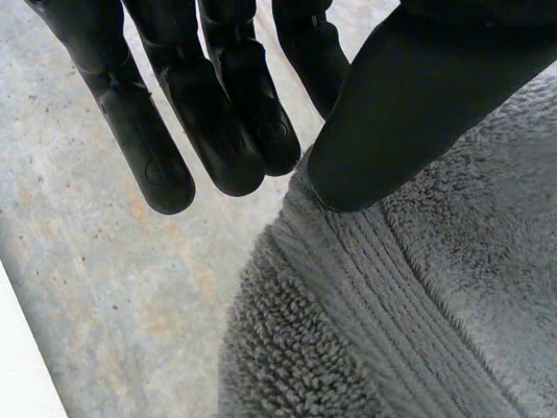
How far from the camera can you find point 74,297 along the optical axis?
642 millimetres

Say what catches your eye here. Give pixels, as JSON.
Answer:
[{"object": "towel", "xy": [451, 311]}]

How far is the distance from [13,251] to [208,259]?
0.31 m

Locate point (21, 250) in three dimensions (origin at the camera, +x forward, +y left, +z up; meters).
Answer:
(0.653, 0.407, -0.066)

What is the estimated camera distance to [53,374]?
2.049 feet

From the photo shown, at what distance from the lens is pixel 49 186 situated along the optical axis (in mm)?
671

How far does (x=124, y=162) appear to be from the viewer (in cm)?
67.8

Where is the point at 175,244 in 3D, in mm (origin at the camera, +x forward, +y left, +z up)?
(660, 164, -57)

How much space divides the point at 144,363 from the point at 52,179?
331 mm

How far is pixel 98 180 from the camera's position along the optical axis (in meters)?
0.67

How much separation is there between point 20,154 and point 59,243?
167 mm

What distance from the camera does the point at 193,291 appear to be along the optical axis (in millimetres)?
649

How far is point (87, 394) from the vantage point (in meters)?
0.62

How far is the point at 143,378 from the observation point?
24.62 inches

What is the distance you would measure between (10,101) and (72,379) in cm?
46.9
